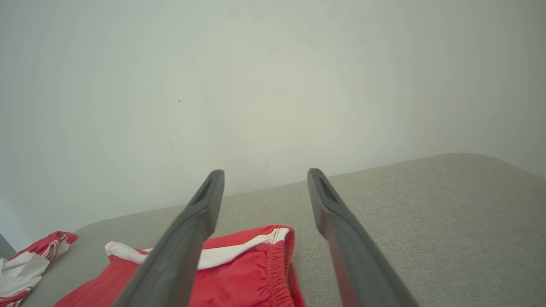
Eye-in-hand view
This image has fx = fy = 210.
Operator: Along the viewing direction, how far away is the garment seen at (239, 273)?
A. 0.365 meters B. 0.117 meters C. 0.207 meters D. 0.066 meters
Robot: C.
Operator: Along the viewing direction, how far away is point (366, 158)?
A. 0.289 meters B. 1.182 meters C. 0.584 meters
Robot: C.
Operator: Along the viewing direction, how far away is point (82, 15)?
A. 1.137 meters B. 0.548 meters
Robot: B.
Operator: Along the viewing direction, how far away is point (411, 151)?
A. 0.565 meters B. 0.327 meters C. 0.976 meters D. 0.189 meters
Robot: A.
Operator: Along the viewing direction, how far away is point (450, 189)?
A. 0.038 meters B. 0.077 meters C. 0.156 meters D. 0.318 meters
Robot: D.
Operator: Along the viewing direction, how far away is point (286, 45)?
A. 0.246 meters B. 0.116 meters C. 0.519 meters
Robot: C.
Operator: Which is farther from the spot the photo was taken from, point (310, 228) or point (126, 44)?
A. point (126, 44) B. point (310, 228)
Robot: A.
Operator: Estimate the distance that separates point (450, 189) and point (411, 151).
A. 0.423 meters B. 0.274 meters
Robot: B.
